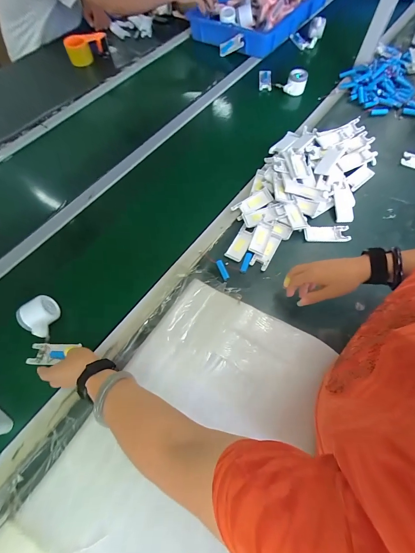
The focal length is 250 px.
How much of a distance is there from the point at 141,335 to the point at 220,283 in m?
0.199

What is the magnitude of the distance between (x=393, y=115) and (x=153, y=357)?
3.265ft

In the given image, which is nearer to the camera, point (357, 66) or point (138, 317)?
point (138, 317)

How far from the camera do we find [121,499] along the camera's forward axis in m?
0.410

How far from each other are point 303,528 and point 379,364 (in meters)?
0.163

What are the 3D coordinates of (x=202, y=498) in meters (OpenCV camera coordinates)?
(-0.004, 0.187, 0.212)

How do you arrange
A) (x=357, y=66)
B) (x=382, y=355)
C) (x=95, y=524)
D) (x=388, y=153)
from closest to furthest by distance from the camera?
(x=382, y=355)
(x=95, y=524)
(x=388, y=153)
(x=357, y=66)

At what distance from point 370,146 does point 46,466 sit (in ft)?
3.428

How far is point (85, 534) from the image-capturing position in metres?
0.388

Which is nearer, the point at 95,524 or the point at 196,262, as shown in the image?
the point at 95,524

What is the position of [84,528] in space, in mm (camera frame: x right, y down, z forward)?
(-192, 392, 391)

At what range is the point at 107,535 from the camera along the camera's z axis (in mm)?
386

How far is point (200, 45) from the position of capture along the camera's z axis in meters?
0.999

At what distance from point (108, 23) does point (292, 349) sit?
4.733 ft

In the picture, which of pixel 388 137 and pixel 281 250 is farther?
pixel 388 137

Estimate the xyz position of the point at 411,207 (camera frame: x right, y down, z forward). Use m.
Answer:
(0.518, -0.176, 0.638)

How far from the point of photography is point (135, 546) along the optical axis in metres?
0.381

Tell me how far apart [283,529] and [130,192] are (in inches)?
34.07

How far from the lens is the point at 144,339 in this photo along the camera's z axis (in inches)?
19.91

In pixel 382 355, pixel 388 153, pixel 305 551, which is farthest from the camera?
pixel 388 153

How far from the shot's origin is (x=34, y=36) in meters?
1.045

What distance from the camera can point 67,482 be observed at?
1.370 feet

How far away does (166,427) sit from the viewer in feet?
0.925
